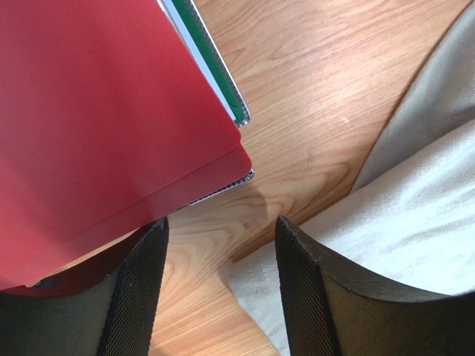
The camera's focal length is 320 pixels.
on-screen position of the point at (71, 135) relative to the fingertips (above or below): above
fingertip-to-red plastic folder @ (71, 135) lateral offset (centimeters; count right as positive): -4.0
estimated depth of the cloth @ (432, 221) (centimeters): 17.5
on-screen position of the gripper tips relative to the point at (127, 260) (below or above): above
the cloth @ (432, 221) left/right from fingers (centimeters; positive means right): 11.6
